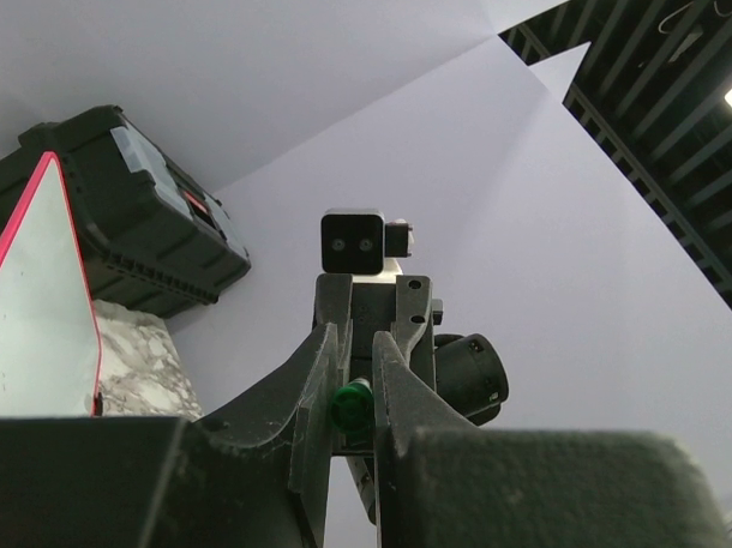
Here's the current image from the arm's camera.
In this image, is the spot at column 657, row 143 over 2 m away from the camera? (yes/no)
yes
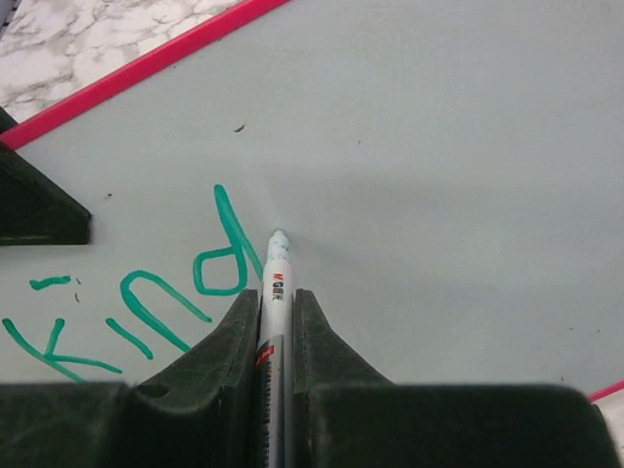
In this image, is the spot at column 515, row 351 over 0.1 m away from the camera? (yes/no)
yes
